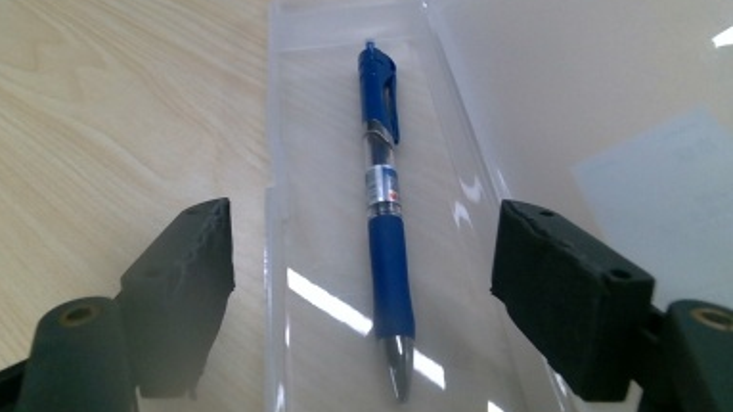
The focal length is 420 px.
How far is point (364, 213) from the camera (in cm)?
15.1
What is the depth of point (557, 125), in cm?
16.8
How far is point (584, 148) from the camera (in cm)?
16.2
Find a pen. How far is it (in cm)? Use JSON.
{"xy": [393, 320], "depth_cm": 12.0}
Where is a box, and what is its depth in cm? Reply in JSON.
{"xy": [565, 89], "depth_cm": 18.0}
